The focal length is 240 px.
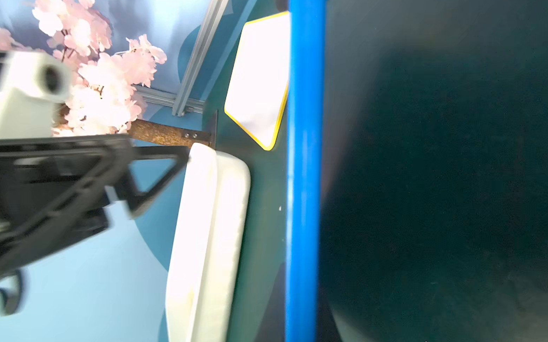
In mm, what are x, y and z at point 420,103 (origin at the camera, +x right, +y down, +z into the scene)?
(112, -49, 170)

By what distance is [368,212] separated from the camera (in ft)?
0.669

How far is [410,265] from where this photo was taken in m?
0.170

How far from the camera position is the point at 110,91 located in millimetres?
430

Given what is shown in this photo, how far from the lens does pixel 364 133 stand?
21.4 cm

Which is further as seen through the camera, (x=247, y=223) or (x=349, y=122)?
(x=247, y=223)

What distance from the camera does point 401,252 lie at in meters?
0.176

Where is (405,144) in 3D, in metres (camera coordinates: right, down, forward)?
(0.104, -0.020, 0.179)

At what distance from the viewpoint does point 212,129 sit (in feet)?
2.276

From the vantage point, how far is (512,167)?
123mm

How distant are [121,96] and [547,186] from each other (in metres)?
0.550

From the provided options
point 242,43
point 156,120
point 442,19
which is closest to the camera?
point 442,19

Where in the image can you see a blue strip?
(304,164)

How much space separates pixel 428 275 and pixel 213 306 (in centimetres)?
33.4

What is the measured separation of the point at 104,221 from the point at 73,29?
1.439ft

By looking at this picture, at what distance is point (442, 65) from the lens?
0.157 m

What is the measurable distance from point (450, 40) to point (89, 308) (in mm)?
844

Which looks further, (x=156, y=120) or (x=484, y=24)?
(x=156, y=120)
